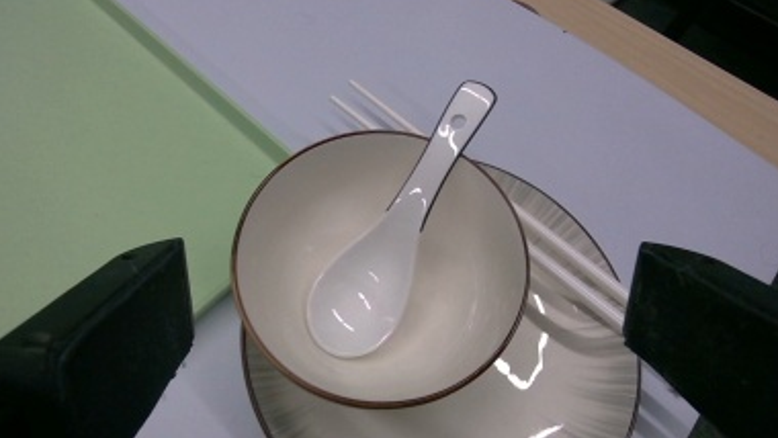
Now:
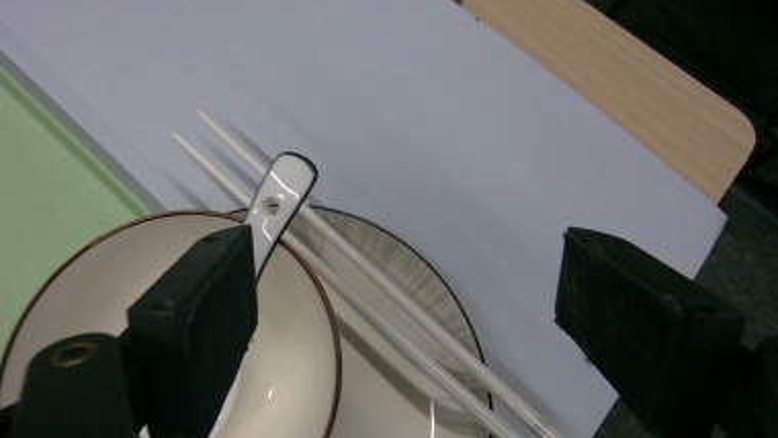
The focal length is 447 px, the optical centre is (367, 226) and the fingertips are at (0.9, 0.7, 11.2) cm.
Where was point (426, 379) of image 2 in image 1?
[556, 311]
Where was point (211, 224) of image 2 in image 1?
[397, 142]
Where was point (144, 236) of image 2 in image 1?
[340, 151]
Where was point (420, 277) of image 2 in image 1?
[554, 216]
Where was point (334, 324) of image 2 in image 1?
[522, 228]
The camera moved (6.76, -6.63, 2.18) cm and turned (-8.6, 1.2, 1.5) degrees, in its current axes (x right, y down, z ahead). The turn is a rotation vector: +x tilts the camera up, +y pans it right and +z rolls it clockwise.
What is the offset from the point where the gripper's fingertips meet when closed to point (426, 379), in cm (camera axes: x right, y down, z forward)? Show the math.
Match in image 1: (556, 311)
Lens distortion: small
Without the rotation = (556, 311) rotated by (8.6, -1.2, -1.5) degrees = (543, 238)
Disparity in y = 238 - 379 = -141 px
Pixels from centre = 238 - 226 = 12 px
Depth = (focal length * move down - pixels from centre * move ahead) / disparity = (447 * (-6.63) - 12 * 2.18) / (-141) = (-2963.61 - 26.16) / (-141) = -2989.77 / (-141) = 21.2 cm
Right of the camera = (x - centre x) * depth / focal length = (426 - 367) * 21.2 / 447 = 2.8 cm
Down from the camera = (y - centre y) * depth / focal length = (379 - 226) * 21.2 / 447 = 7.3 cm
Offset = (right, down, depth) - fingertips = (2.8, 7.3, 21.2) - (0.9, 0.7, 11.2) = (1.9, 6.6, 10.0) cm
Would the fingertips close on that exact spot? no
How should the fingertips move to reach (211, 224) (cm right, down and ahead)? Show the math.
Match in image 1: (397, 142)
Lens distortion: small
Without the rotation = (397, 142) rotated by (8.6, -1.2, -1.5) degrees = (385, 69)
Disparity in x = 385 - 211 = 174 px
Pixels from centre = 385 - 367 = 18 px
Depth = (focal length * move right - pixels from centre * move ahead) / disparity = (447 * 6.76 - 18 * 2.18) / 174 = (3021.72 - 39.24) / 174 = 2982.48 / 174 = 17.1 cm
Right of the camera = (x - centre x) * depth / focal length = (211 - 367) * 17.1 / 447 = -6.0 cm
Down from the camera = (y - centre y) * depth / focal length = (224 - 226) * 17.1 / 447 = -0.1 cm
Offset = (right, down, depth) - fingertips = (-6.0, -0.1, 17.1) - (0.9, 0.7, 11.2) = (-6.9, -0.8, 5.9) cm
Would the fingertips close on that exact spot? no
